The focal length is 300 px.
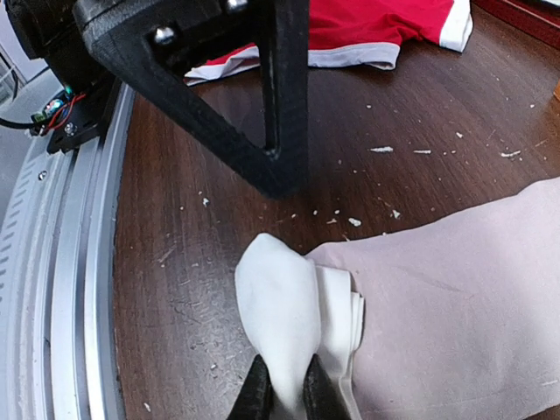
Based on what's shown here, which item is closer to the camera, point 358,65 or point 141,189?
point 141,189

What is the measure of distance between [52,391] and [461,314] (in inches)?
7.96

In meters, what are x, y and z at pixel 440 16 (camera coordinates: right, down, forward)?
(0.145, -0.178, 0.209)

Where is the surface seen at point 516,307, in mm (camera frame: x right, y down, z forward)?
(97, 41, 93)

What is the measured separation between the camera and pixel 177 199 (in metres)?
0.158

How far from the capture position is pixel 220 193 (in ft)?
0.507

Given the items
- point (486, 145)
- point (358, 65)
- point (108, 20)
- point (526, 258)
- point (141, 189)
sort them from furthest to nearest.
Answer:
point (358, 65) > point (141, 189) > point (486, 145) > point (526, 258) > point (108, 20)

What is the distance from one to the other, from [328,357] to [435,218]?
78 millimetres

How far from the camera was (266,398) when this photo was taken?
69 millimetres

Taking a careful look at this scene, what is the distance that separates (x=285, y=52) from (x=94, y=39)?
5.6cm

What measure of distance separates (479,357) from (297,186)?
0.322 feet

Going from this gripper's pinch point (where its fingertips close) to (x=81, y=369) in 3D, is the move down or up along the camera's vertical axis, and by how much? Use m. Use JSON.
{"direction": "down", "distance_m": 0.028}

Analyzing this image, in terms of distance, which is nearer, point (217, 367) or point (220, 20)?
point (220, 20)

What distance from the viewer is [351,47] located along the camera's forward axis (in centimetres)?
19.4

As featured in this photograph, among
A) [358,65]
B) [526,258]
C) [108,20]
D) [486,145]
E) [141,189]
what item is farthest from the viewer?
[358,65]

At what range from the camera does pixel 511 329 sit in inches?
3.51

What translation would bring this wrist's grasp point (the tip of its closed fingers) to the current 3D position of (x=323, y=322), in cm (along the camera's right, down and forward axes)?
(1.3, -1.3, 1.1)

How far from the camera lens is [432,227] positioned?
12.0 cm

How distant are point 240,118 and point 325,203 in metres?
0.086

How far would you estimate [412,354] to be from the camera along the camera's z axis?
0.311ft

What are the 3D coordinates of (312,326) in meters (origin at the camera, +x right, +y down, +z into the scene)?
(0.010, 0.041, 0.096)

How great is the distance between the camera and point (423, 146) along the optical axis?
0.148m

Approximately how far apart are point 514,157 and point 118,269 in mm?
230

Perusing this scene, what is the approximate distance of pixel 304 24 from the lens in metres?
0.078

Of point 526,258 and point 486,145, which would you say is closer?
point 526,258

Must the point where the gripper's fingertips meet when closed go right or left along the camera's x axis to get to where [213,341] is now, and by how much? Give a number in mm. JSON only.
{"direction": "left", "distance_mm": 31}

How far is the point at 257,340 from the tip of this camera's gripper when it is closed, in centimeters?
1.4
